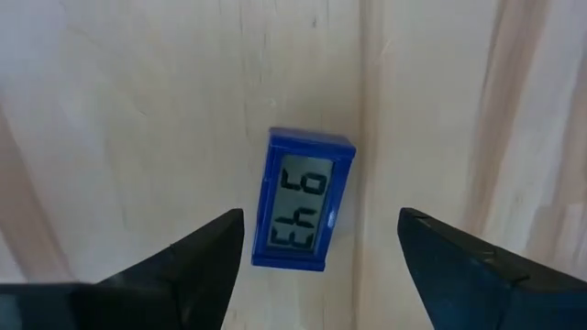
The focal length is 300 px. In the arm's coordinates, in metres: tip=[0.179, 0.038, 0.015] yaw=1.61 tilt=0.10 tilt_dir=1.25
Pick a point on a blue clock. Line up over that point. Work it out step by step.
Blue clock: at (303, 199)
Going straight down, the gripper lands at: (317, 202)
Offset right in the picture: about -0.007 m
Offset up in the picture: about 0.001 m
Picture right, in the arm's axes = (cos(yaw), sin(yaw)) = (cos(1.61), sin(1.61)) = (-0.039, 0.999)
Picture up, in the arm's axes = (-sin(yaw), cos(yaw)) = (-0.999, -0.039)
Move = offset right * picture right + offset up * picture up = -0.007 * (-0.039, 0.999) + 0.001 * (-0.999, -0.039) = (-0.001, -0.007) m
New position = tip + move = (0.179, 0.038) + (-0.001, -0.007) = (0.178, 0.031) m
Distance to move = sqrt((-0.001)^2 + (-0.007)^2) = 0.007 m
Already lined up (within 0.02 m)? 0.007 < 0.02, so yes
